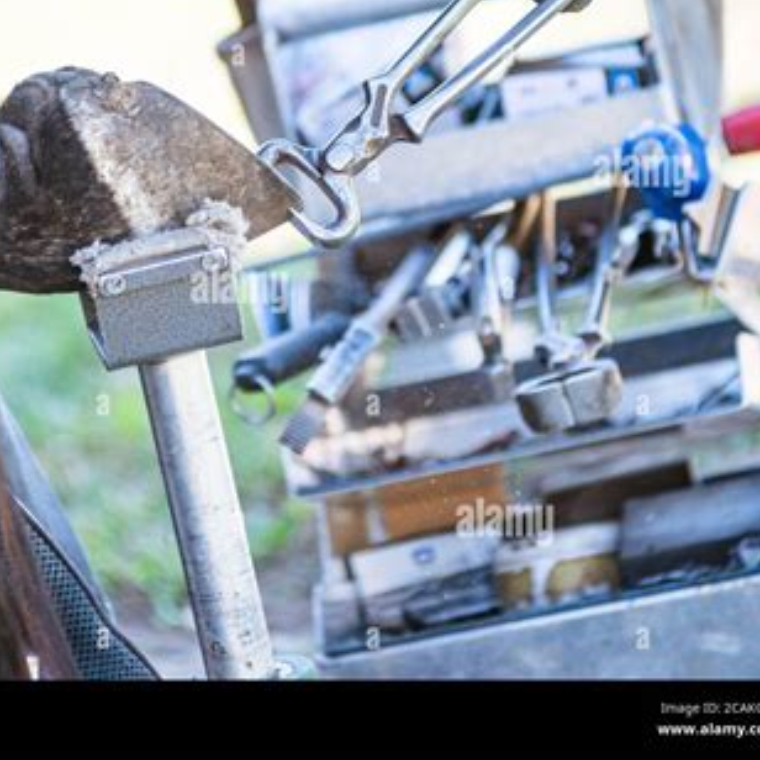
Q: How much jaw opening does the metal hoof stand post require (metres)?
A: 0.04 m.
Q: When you look at this photo, can you tell me which of the two, the metal hoof stand post or the wooden block seen at (410,509), is positioned farther away from the camera that took it?
A: The wooden block.
